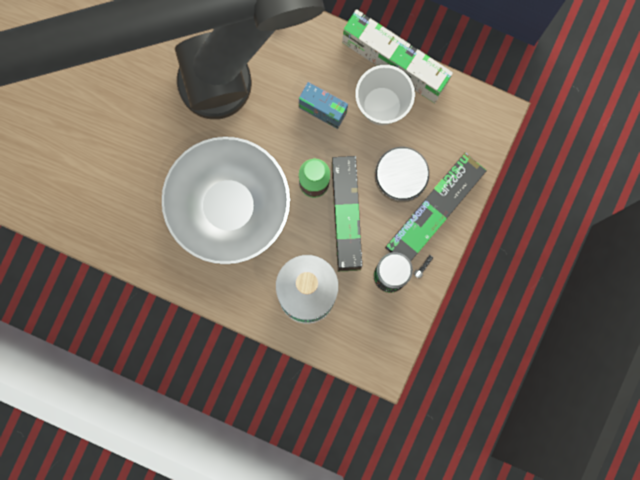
In three-dimensional space, how far apart are the box located at <436, 207> and the cup located at <384, 94>?
About 0.20 metres
In three-dimensional space, how far apart are the bowl located at <225, 200> and the spot at <341, 216>?
About 0.20 metres
In three-dimensional space, how far apart are the spot at <317, 109> and the spot at <205, 235>?
About 0.26 metres
In three-dimensional space, how far apart are the spot at <441, 326> and the spot at <257, 147>?
About 1.05 metres
In three-dimensional space, how far apart are the spot at <303, 179> and the spot at <74, 278>?
About 1.11 metres
How far is the bowl located at <225, 200> from me, looking through this camera?
About 2.37 metres
How far back from the lens is the spot at <74, 278>?
About 3.24 metres
